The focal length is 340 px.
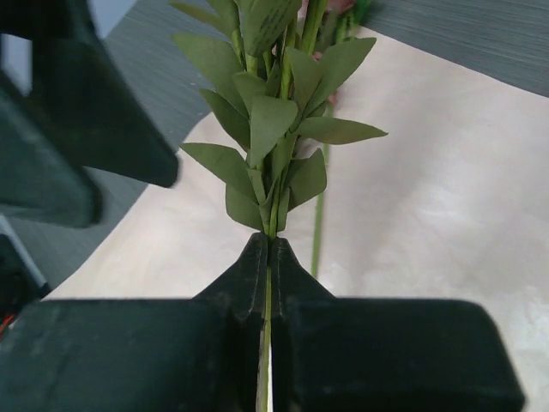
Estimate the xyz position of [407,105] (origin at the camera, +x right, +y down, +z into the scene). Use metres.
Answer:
(0.130, -0.099, 0.331)

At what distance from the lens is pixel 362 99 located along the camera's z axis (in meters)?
0.350

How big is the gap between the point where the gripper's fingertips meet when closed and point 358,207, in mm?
181

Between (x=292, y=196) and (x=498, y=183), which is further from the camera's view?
(x=498, y=183)

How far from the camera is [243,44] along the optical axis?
0.113 m

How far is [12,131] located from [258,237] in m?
0.088

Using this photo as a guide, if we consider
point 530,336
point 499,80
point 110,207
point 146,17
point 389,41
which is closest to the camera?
point 530,336

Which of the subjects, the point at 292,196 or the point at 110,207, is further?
the point at 110,207

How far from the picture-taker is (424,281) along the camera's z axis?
27.1cm

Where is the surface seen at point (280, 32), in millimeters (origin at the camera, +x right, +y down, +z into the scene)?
(2, -54, 105)

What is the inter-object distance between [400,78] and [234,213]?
0.948 ft

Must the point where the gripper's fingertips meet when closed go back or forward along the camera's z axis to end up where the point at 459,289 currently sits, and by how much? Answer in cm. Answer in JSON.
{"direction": "forward", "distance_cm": 11.0}

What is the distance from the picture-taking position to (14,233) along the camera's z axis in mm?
469

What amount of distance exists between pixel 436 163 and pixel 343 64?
220 mm

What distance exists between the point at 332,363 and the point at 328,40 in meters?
0.393

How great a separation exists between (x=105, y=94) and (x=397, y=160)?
0.252 meters

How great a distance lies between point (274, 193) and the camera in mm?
124

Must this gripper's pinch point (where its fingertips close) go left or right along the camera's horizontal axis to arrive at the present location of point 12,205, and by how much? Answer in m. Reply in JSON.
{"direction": "left", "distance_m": 0.073}

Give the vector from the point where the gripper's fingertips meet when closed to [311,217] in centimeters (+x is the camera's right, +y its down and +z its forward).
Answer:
(3.7, -0.6, 17.4)

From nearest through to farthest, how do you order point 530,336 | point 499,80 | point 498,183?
point 530,336 → point 498,183 → point 499,80

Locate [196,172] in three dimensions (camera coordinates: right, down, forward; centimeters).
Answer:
(-9.1, -3.9, 39.0)

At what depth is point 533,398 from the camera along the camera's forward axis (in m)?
0.223

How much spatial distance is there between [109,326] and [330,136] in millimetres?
104

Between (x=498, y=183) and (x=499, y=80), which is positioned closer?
(x=498, y=183)

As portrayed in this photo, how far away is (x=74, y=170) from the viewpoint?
0.095 metres

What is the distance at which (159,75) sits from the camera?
1.569 feet

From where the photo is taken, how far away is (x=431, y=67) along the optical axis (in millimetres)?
337
